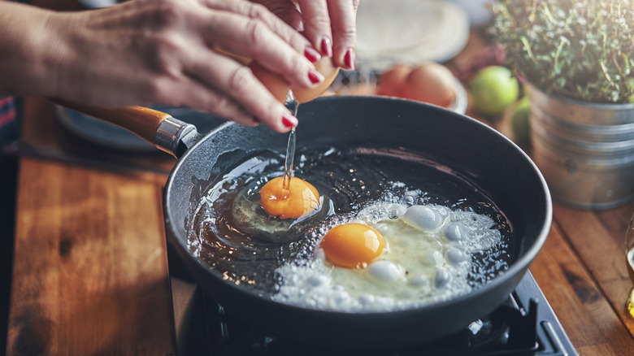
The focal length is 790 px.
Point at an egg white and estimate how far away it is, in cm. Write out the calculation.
Position in the image: (401, 263)
Edge pixels: (275, 299), (497, 231)
Size in the image = sqrt((497 - 275)^2 + (299 - 231)^2) = 232 px
Actual size ≈ 16.8 cm
Distance from the camera = focal length * actual size / size in the image = 790 * 16.8 / 232 = 57.2 cm
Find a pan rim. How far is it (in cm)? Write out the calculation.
Position in the image: (479, 291)
Edge pixels: (170, 226), (550, 226)
Size in the image = 550 - 170 = 380 px
Actual size ≈ 24.2 cm
Distance from the camera = focal length * actual size / size in the image = 790 * 24.2 / 380 = 50.3 cm
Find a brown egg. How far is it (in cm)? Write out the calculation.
Position in the image: (430, 84)
Edge pixels: (405, 80), (454, 89)
Size in the image = sqrt((454 - 405)^2 + (89 - 80)^2) = 50 px
Actual size ≈ 5.4 cm
Distance from the camera = focal length * actual size / size in the image = 790 * 5.4 / 50 = 85.3 cm
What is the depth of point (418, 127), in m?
0.670
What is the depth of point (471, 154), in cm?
65.2
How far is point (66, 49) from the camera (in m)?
0.491
